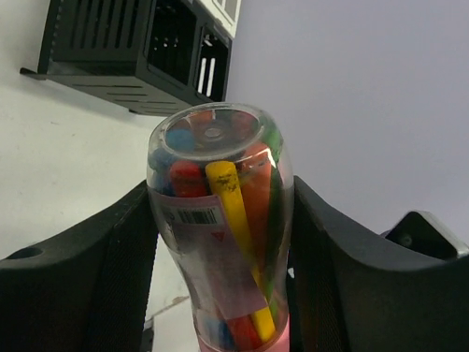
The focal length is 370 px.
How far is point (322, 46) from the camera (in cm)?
76.9
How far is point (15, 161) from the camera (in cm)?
34.1
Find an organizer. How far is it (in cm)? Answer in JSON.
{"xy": [130, 39], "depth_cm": 30.8}
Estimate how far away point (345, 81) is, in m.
0.744
